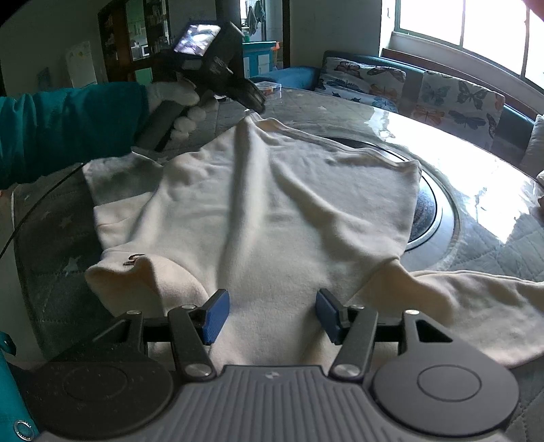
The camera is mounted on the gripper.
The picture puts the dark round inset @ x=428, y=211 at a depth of 24.4 centimeters.
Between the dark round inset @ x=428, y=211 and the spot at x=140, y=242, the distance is 29.6 centimeters.
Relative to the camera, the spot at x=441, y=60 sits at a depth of 147.3 centimeters.
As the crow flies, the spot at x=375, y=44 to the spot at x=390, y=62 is 22.9 centimeters.
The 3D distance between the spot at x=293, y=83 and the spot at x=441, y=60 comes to 151.9 centimeters.
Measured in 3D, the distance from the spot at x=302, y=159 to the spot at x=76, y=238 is 29.0 centimeters.
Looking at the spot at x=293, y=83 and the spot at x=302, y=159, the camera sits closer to the spot at x=302, y=159.
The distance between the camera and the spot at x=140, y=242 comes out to 20.1 centimeters.
